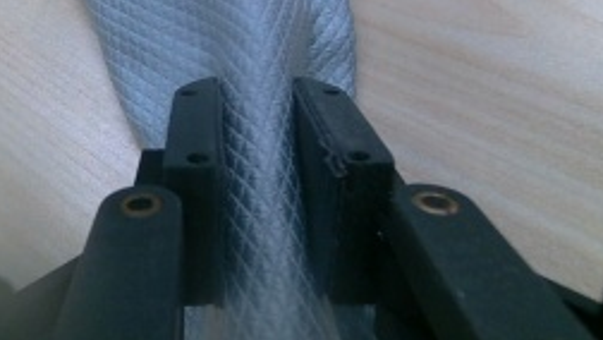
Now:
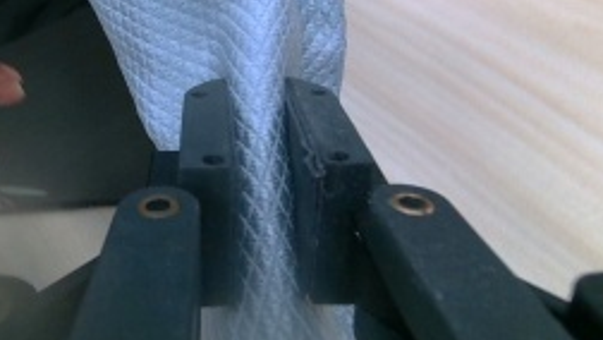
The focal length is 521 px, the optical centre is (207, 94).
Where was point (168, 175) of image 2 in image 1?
on the gripper
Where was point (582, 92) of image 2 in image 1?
out of view
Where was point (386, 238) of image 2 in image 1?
on the gripper
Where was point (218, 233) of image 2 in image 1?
on the gripper
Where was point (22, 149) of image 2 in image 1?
out of view
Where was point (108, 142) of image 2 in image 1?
out of view
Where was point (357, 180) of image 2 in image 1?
on the gripper
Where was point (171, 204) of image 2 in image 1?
on the gripper
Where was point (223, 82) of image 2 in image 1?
moved
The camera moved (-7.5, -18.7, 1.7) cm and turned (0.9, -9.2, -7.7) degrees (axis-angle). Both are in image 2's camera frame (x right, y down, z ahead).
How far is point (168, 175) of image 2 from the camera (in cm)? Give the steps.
In image 1: it moves with the camera, so can't triangulate
Depth by eye ≈ 8.3 cm
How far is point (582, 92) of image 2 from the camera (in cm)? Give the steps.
In image 1: out of view, so can't triangulate
Depth by eye ≈ 23.3 cm
